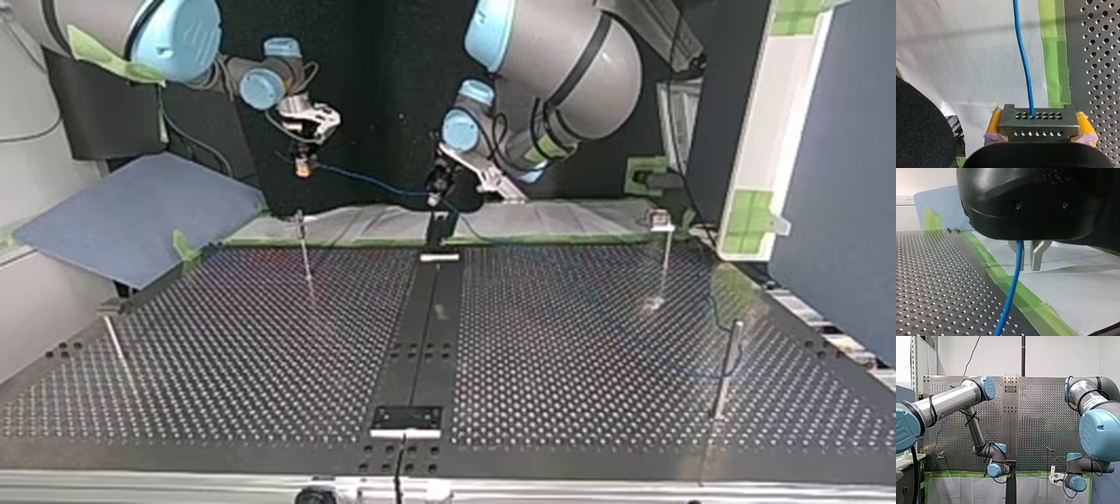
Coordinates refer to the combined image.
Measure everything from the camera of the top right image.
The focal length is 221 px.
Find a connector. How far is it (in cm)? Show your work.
Position in the image: (1037, 124)
Edge pixels: (1000, 122), (1078, 124)
Apparent span = √((1078 − 1000)² + (124 − 122)²) = 78 px
Real span ≈ 4.3 cm
Depth = focal length × real span ÷ apparent span = 221 × 4.3 ÷ 78 = 12.2 cm
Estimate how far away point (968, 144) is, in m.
0.602
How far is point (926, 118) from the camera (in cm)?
53.0
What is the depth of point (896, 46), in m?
0.493
